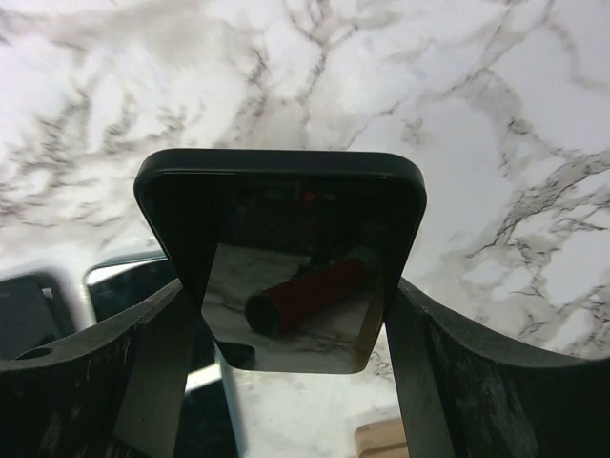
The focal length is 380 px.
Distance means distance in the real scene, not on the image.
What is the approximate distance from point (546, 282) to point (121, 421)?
0.785ft

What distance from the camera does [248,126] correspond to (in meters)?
0.215

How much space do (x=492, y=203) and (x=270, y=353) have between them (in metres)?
0.155

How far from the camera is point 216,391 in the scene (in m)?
0.231

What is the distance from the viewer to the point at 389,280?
119mm

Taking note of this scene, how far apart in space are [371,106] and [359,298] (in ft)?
0.422

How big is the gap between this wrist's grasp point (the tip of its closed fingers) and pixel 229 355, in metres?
0.052

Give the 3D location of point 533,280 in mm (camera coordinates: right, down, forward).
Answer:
(139, 30, 229)

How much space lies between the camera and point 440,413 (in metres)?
0.084

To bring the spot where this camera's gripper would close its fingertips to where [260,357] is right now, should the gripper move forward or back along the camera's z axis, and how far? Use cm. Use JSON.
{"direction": "forward", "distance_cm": 2.2}

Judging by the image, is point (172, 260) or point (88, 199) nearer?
point (172, 260)

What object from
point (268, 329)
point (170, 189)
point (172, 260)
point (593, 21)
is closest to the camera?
point (170, 189)

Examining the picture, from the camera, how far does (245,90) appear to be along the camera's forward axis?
0.697 ft

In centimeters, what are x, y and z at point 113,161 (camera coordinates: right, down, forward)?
(-11.3, -4.0, 21.7)

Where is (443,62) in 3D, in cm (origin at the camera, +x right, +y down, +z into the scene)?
(7.7, -9.6, 21.1)

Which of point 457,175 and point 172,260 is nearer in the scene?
point 172,260

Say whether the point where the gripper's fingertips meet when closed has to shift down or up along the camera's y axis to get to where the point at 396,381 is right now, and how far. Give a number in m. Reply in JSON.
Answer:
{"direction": "down", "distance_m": 0.031}

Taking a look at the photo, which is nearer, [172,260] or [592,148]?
[172,260]

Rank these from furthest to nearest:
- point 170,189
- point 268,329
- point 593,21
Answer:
point 593,21 > point 268,329 > point 170,189

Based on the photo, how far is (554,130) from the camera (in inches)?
8.53

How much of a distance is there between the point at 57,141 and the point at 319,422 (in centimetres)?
23.4

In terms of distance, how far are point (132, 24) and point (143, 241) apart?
4.85 inches

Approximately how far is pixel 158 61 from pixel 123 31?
2.5 centimetres

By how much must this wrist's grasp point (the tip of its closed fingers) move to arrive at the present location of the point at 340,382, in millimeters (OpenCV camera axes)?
(27, 76, 87)

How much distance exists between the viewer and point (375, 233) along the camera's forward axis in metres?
0.101

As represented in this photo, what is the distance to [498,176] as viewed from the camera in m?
0.220

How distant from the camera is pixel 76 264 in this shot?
0.225 meters
